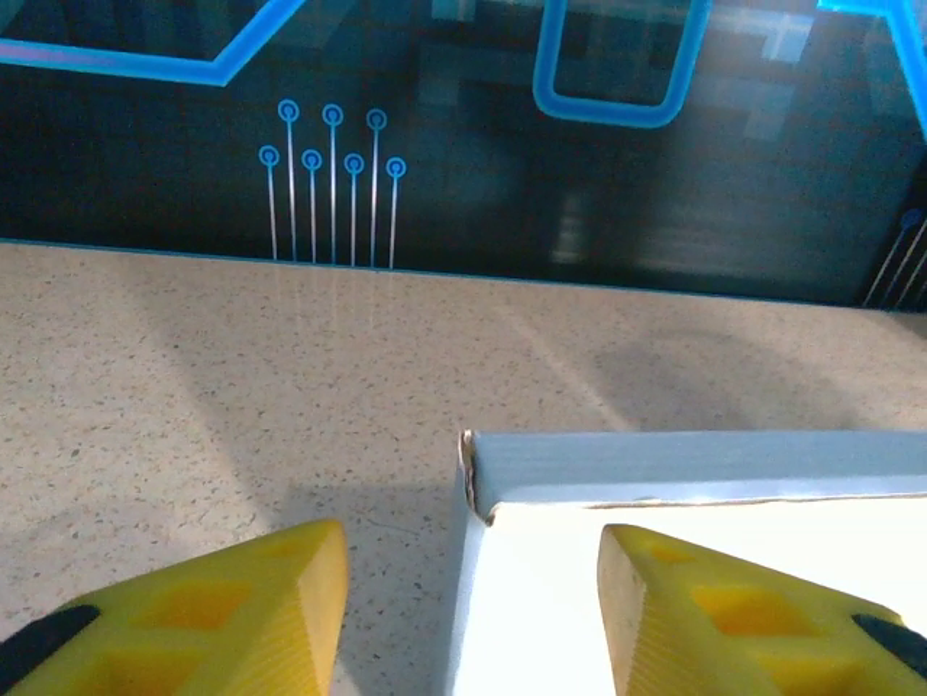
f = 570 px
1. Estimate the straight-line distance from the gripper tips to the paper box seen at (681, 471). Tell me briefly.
Roughly 7.4 centimeters.
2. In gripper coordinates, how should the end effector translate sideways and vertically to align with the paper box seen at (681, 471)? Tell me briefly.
You'd move 5.4 centimeters to the right and 2.1 centimeters down.
